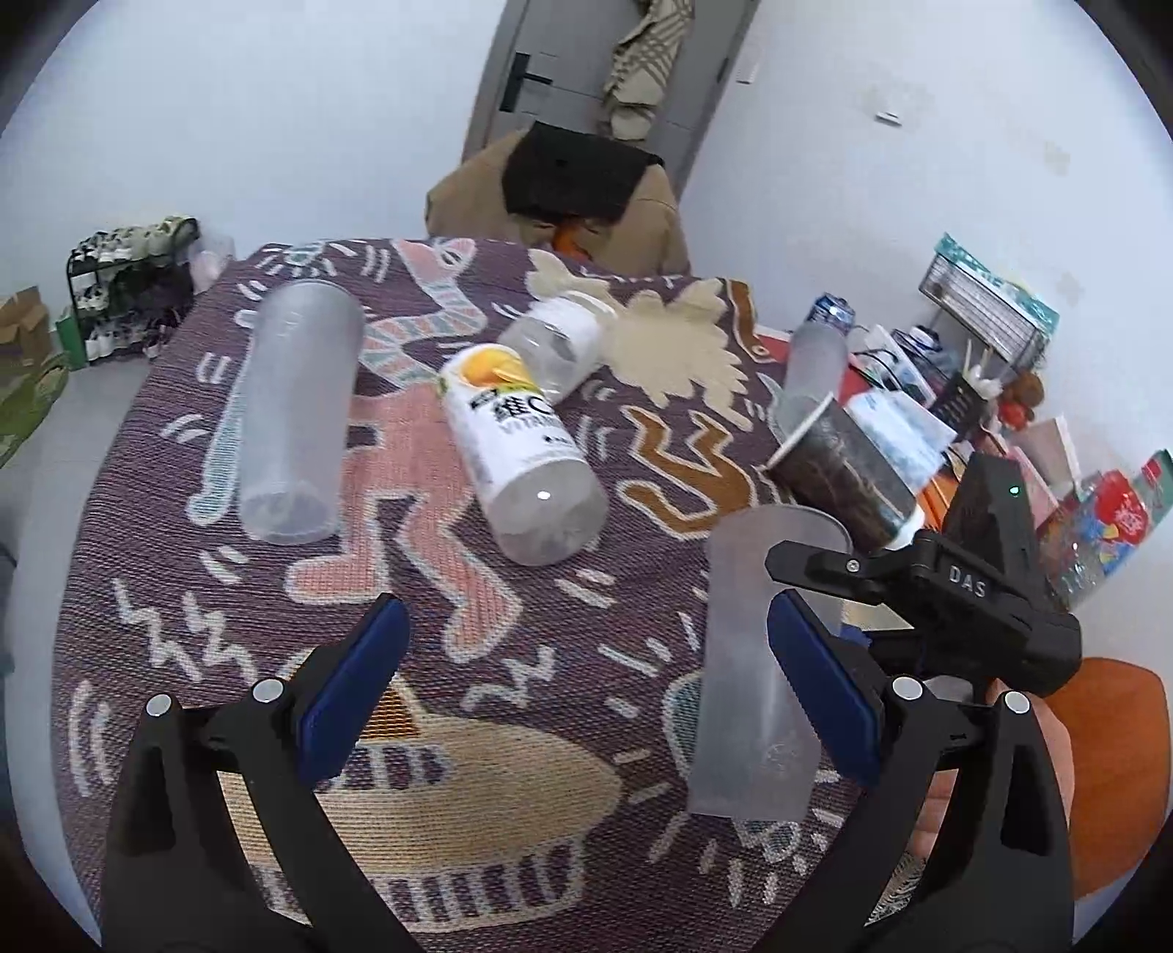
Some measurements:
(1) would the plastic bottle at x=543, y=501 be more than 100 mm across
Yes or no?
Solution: No
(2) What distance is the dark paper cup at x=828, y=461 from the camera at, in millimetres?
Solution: Around 318 mm.
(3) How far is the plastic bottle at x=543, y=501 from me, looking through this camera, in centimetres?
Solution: Depth: 22.0 cm.
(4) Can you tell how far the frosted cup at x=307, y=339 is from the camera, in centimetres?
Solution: It's roughly 22.5 cm from the lens.
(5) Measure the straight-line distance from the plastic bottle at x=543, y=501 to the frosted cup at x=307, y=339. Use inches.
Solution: Best guess: 6.8 in.
